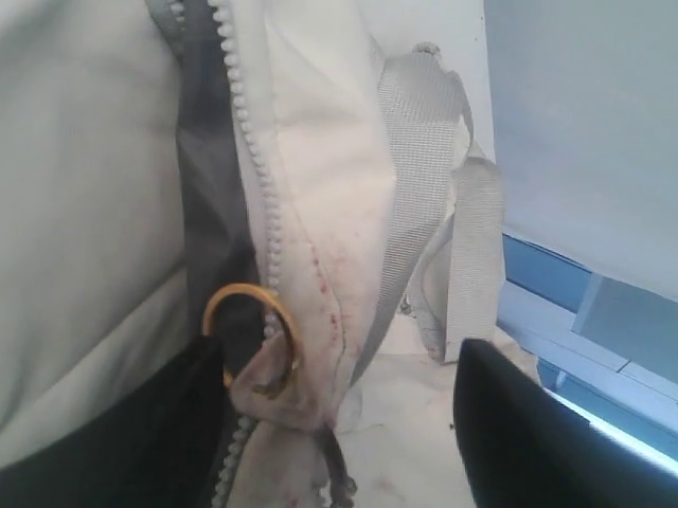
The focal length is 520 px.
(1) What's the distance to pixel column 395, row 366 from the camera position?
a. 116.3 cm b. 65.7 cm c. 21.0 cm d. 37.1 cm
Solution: d. 37.1 cm
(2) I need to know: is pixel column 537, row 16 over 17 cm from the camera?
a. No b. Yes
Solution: b. Yes
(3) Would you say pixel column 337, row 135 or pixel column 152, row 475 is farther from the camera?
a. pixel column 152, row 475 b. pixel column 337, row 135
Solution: b. pixel column 337, row 135
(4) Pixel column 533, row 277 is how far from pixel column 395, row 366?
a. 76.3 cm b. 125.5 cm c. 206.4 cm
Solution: c. 206.4 cm
